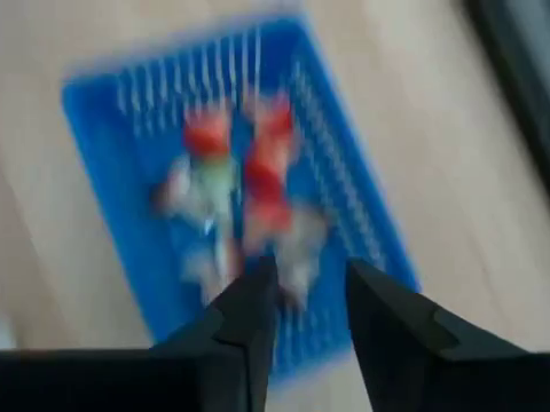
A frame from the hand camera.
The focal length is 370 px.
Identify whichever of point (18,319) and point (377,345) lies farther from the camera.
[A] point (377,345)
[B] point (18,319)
B
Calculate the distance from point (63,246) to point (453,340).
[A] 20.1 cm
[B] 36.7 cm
A
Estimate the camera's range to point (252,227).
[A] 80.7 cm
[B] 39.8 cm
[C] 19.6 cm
C
